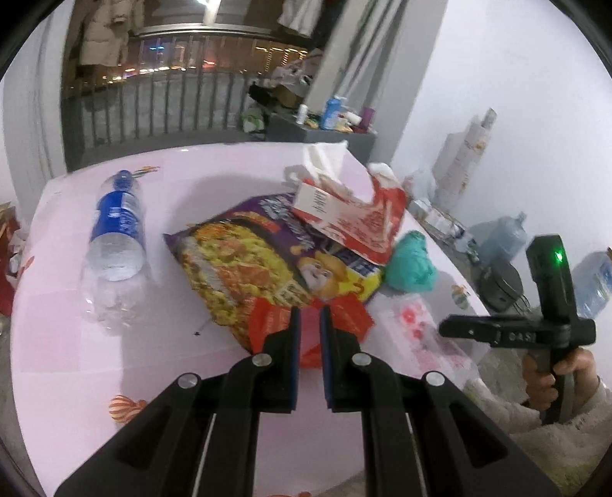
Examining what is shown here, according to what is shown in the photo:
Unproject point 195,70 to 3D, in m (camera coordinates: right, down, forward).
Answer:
(-0.991, -1.620, 1.526)

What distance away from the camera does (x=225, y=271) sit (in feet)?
0.676

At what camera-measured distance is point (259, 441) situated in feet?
0.417

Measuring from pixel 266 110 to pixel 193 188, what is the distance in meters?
1.639

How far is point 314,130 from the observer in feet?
3.413

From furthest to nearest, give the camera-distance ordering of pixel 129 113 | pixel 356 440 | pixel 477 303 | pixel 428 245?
pixel 129 113 > pixel 428 245 > pixel 477 303 > pixel 356 440

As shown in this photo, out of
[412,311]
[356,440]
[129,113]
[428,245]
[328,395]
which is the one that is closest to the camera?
[328,395]

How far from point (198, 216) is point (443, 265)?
0.383m

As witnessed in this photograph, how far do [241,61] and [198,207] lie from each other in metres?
2.216

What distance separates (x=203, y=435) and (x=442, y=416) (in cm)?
6.9

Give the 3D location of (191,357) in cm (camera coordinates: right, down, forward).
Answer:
(-9.4, 8.9, 16.5)

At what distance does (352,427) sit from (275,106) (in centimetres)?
186.9

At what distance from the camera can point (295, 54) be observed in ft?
5.755

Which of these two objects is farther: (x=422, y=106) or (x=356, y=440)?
(x=422, y=106)

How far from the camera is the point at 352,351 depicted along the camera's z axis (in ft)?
0.275

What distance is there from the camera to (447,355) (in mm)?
214

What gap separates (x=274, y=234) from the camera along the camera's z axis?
241 millimetres

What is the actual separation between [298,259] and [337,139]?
109.3 cm

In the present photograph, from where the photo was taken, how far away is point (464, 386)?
0.610ft

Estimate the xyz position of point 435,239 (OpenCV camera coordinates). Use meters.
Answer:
(0.814, -0.062, 1.337)

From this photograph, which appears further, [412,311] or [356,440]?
[412,311]

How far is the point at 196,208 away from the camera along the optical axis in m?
0.306

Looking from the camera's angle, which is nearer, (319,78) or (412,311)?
(412,311)
